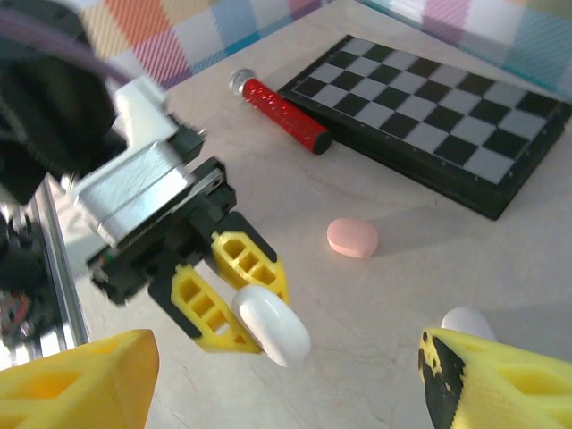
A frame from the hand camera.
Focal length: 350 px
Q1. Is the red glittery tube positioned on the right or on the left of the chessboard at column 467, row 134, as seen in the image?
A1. Left

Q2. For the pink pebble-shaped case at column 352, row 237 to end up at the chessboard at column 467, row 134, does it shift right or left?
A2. Right

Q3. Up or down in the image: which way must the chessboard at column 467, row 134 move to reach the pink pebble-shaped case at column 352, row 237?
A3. Down

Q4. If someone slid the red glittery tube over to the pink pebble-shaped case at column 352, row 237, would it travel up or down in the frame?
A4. Down

